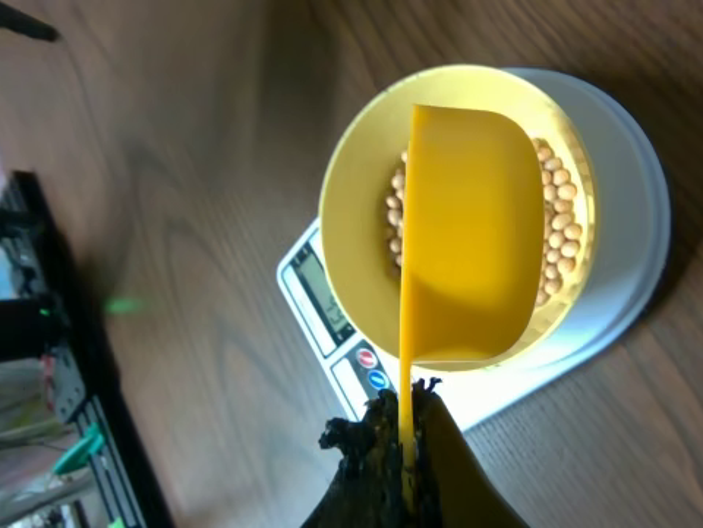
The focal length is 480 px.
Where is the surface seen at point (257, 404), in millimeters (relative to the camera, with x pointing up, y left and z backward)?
(-106, 71, -368)

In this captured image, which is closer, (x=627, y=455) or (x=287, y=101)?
(x=627, y=455)

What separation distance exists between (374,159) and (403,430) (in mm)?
156

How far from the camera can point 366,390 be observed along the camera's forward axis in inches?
11.29

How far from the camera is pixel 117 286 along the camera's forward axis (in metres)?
0.486

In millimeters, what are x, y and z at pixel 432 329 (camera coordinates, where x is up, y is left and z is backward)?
(-13, -16, -93)

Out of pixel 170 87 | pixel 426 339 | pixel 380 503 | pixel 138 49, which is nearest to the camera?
pixel 380 503

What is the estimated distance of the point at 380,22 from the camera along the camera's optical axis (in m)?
0.296

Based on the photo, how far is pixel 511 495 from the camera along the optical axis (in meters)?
0.250

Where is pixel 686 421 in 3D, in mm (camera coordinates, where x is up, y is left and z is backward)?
(-71, -151, -201)

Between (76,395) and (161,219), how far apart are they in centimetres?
19.9

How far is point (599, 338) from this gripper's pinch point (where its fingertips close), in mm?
143

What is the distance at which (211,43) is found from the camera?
39.5 cm

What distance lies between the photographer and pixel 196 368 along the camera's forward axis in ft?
1.353

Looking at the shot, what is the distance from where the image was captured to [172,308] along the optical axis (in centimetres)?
43.2

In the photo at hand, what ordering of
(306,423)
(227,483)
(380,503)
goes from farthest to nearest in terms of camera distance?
(227,483) → (306,423) → (380,503)

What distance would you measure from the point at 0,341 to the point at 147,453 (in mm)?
175

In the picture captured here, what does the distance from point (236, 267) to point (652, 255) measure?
0.288m

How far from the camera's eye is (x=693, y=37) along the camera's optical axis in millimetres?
197

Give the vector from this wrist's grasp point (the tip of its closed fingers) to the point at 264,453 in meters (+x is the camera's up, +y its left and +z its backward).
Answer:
(-0.109, 0.072, -0.270)

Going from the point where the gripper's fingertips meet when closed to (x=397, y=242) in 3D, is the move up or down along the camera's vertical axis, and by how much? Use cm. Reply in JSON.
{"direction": "up", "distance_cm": 4.5}

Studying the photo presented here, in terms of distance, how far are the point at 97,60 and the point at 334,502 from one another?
1.848 ft

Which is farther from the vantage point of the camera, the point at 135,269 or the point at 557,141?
the point at 135,269

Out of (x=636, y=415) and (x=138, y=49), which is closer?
(x=636, y=415)

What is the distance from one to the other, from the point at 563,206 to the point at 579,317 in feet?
0.157

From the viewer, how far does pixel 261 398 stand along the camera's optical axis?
0.366 metres

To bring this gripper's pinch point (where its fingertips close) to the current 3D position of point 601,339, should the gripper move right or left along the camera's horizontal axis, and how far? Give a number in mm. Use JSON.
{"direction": "right", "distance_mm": 102}
